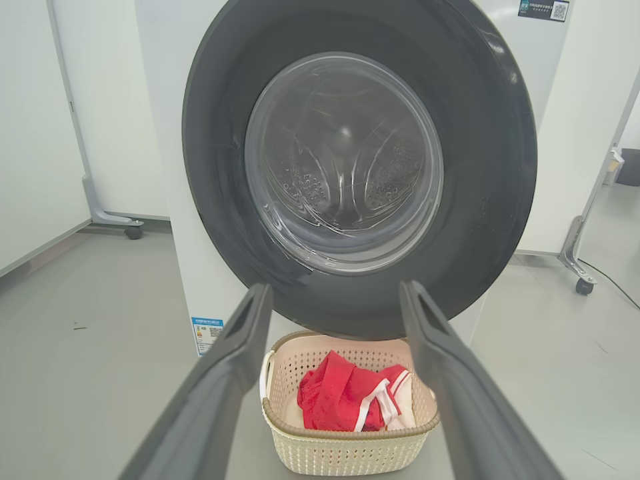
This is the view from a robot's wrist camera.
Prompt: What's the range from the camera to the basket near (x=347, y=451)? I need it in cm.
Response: 46.8

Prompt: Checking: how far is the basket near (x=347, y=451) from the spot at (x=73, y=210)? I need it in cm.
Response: 115.0

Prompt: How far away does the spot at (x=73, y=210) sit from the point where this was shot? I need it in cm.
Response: 110.7

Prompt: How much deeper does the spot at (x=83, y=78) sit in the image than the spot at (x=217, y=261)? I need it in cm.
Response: 40.7

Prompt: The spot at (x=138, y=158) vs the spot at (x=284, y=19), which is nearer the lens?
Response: spot at (x=284, y=19)

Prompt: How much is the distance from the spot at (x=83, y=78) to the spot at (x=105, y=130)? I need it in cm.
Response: 15.5

